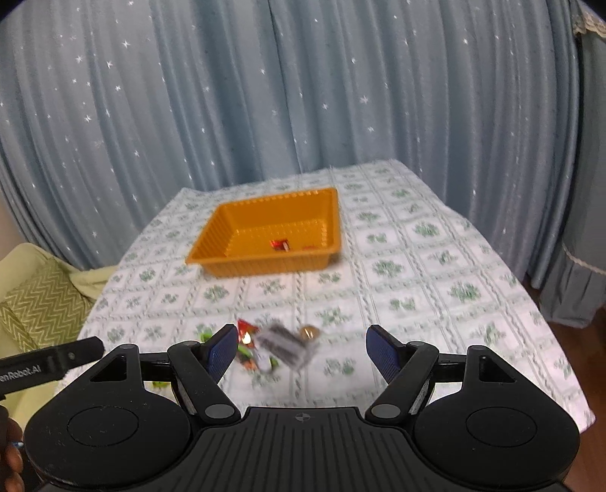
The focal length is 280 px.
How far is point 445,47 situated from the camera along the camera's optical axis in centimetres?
66.9

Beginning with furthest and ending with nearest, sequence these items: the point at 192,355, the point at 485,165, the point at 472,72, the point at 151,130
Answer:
1. the point at 485,165
2. the point at 151,130
3. the point at 472,72
4. the point at 192,355

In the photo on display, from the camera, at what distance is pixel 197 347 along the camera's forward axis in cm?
9.4

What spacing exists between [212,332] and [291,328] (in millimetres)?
126

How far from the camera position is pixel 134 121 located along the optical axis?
78.9 cm

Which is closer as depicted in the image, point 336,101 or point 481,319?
point 481,319

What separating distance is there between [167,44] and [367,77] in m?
0.671

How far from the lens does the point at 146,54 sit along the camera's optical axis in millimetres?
651

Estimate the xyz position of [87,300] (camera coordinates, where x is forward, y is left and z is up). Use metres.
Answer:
(1.037, 1.003, -0.181)

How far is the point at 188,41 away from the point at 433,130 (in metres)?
0.908

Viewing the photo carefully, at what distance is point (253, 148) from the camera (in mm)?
923

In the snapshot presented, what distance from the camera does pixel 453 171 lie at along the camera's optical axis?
953 millimetres

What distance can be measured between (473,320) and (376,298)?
0.489 feet

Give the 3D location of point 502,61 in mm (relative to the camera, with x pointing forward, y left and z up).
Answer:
(661, -761, 762)

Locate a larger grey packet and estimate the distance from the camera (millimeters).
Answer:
[282, 342], 352 millimeters

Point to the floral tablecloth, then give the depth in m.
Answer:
(416,273), 0.437 m

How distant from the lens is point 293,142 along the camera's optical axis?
34.35 inches

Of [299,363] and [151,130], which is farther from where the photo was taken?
[151,130]

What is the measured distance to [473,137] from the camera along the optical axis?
2.612ft
